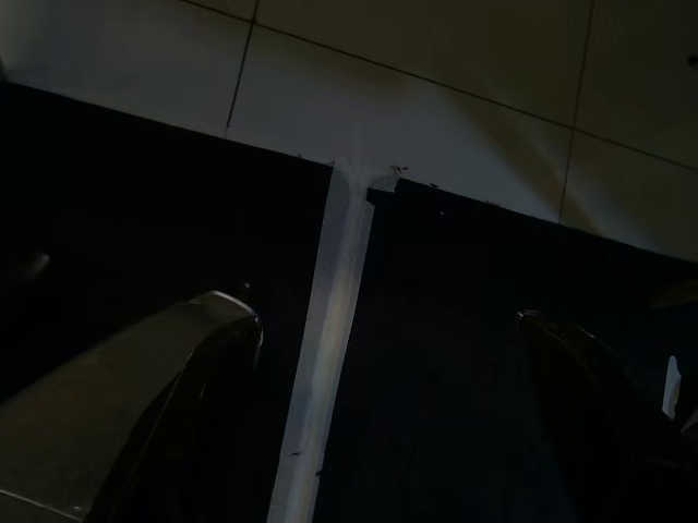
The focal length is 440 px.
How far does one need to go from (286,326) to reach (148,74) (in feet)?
1.271

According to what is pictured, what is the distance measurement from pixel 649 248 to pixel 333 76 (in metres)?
0.646

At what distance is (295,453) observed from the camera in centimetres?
60.7

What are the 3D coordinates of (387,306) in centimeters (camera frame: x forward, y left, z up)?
(65.7, -5.3, -7.3)

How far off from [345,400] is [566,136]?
23.34 inches

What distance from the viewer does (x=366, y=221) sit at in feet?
2.159

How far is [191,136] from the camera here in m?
0.608

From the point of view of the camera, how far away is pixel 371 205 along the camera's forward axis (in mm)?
662

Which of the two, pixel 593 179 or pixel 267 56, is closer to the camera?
pixel 267 56

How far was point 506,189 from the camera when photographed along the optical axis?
73.5cm

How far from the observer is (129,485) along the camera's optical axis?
61mm

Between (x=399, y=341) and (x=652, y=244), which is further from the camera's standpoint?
(x=652, y=244)

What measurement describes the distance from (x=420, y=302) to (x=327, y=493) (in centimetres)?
29.7

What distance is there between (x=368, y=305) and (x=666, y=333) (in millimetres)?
570

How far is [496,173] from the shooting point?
2.404ft

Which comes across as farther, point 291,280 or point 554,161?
point 554,161

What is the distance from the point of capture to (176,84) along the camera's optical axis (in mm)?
604

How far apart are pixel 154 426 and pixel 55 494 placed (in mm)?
53

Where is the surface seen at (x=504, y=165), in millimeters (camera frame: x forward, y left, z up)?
(740, -253, 154)

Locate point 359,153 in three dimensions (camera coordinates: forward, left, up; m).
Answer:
(0.665, -0.011, 0.156)

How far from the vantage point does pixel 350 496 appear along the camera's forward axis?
2.036 ft
